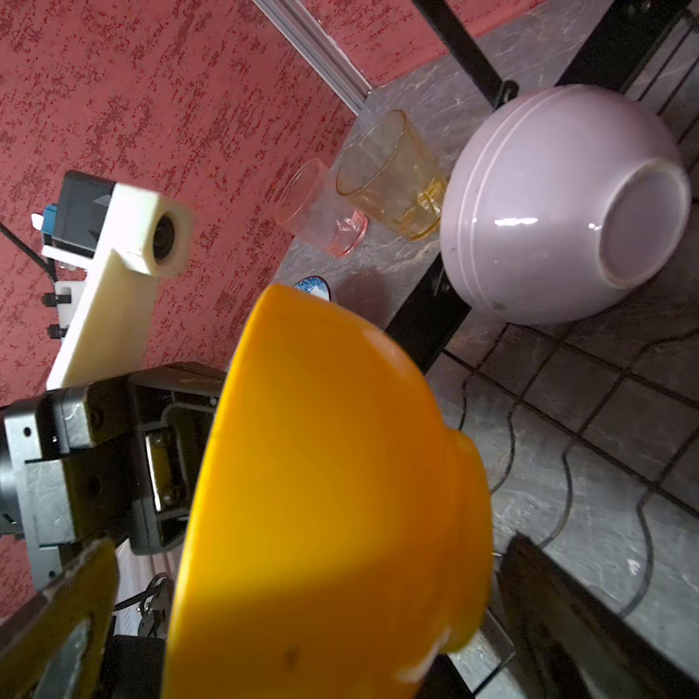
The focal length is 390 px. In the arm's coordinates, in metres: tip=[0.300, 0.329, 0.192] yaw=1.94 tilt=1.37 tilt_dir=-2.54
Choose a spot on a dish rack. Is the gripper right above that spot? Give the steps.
Dish rack: pixel (666, 426)
Going straight down, the gripper lands at: (592, 652)
Offset right in the picture: about 0.072 m
Offset up in the picture: about 0.072 m
Picture right, in the arm's axes = (cos(yaw), sin(yaw)) = (cos(1.94), sin(1.94)) = (-0.361, 0.933)
Picture up, in the arm's axes = (-sin(yaw), cos(yaw)) = (-0.933, -0.361)
Move = offset right * picture right + offset up * picture up = 0.072 * (-0.361, 0.933) + 0.072 * (-0.933, -0.361) = (-0.093, 0.041) m
Goal = tip + move = (0.300, 0.329) + (-0.093, 0.041) = (0.207, 0.370) m
Length of the move = sqrt((-0.093)^2 + 0.041^2) = 0.102 m
Lined up (within 0.02 m)? 0.102 >= 0.02, so no
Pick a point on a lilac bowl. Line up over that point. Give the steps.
Lilac bowl: pixel (568, 190)
Going straight down, the gripper lands at: (592, 652)
Offset right in the picture: about 0.095 m (as if seen from straight overhead; perspective puts the point's pixel left of the landing spot)
Offset up in the picture: about 0.120 m
Picture right, in the arm's axes = (cos(yaw), sin(yaw)) = (cos(1.94), sin(1.94)) = (-0.361, 0.933)
Picture up, in the arm's axes = (-sin(yaw), cos(yaw)) = (-0.933, -0.361)
Move = offset right * picture right + offset up * picture up = 0.095 * (-0.361, 0.933) + 0.120 * (-0.933, -0.361) = (-0.146, 0.045) m
Goal = tip + move = (0.300, 0.329) + (-0.146, 0.045) = (0.154, 0.374) m
Length of the move = sqrt((-0.146)^2 + 0.045^2) = 0.153 m
Lined up before moving (within 0.02 m)? 0.153 >= 0.02, so no
